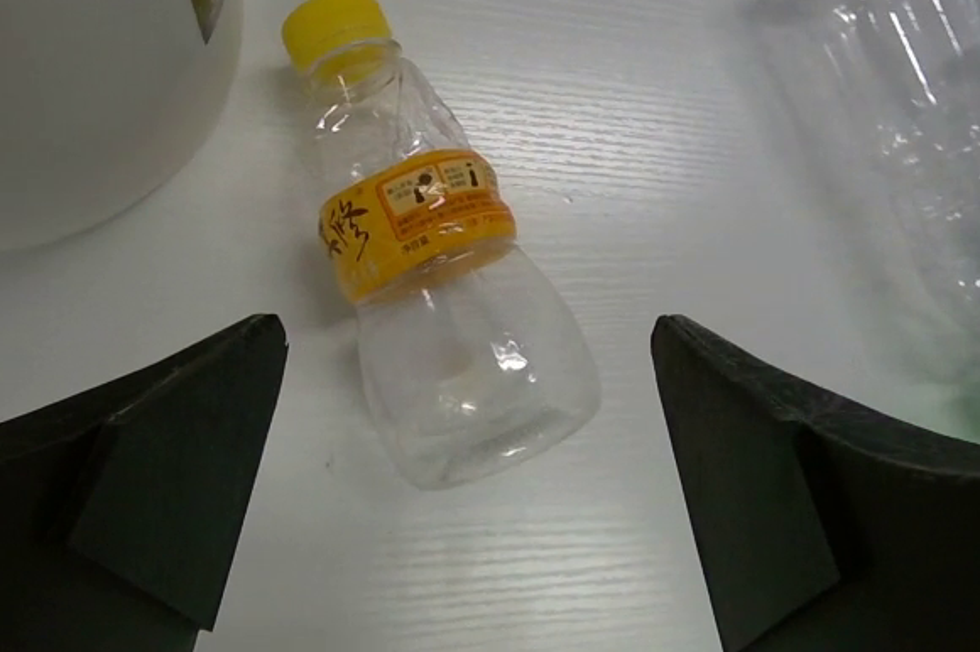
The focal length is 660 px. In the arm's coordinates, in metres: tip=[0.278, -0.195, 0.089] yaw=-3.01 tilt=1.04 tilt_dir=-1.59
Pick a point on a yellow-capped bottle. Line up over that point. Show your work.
Yellow-capped bottle: at (480, 377)
Going straight down, the gripper lands at: (424, 332)
Gap right in the image ≈ 0.019 m
Gap up in the image ≈ -0.015 m
Image right, in the arm's axes = (cos(yaw), sin(yaw)) = (cos(-3.01), sin(-3.01)) = (-0.991, -0.131)
Image up, in the arm's axes = (-sin(yaw), cos(yaw)) = (0.131, -0.991)
Move = gap right × image right + gap up × image up = 0.019 × (-0.991, -0.131) + (-0.015) × (0.131, -0.991) = (-0.021, 0.012) m
New position = tip + move = (0.278, -0.195) + (-0.021, 0.012) = (0.257, -0.183) m
Length of the move = √((-0.021)² + 0.012²) = 0.024 m
Already lined up (within 0.02 m)? 0.024 ≥ 0.02, so no
